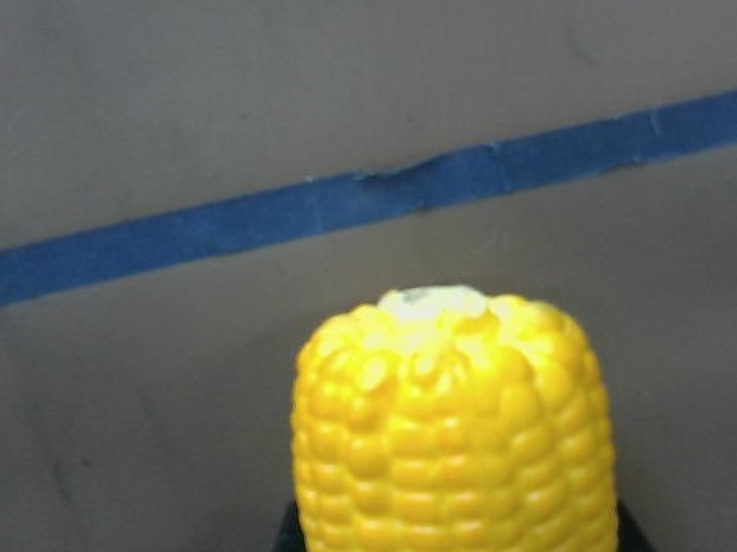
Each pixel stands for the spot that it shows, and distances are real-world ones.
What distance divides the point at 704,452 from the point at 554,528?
6.5cm

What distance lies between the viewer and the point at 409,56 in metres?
0.134

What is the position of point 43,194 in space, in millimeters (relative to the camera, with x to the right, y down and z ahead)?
(-60, -15, 139)

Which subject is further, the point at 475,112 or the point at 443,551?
the point at 475,112

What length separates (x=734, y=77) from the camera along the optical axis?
0.135 m

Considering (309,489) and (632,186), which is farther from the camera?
(632,186)

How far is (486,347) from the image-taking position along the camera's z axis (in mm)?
102

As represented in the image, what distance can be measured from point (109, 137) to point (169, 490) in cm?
7.0

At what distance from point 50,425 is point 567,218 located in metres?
0.108

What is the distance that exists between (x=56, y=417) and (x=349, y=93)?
0.085 m

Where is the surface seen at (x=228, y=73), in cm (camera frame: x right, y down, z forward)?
(-2.5, -3.7, 13.5)

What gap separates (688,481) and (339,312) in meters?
0.080

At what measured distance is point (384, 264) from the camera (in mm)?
141

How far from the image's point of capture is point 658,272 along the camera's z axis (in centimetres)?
14.2

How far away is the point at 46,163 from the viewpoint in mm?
138

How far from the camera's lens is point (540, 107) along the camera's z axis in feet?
0.446

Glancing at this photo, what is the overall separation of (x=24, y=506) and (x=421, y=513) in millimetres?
92

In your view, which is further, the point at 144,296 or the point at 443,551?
the point at 144,296

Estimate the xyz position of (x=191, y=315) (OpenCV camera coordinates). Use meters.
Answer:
(-0.034, 0.008, 0.143)

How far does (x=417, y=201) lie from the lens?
0.456 feet

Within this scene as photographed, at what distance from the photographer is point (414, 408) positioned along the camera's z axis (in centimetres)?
9.8
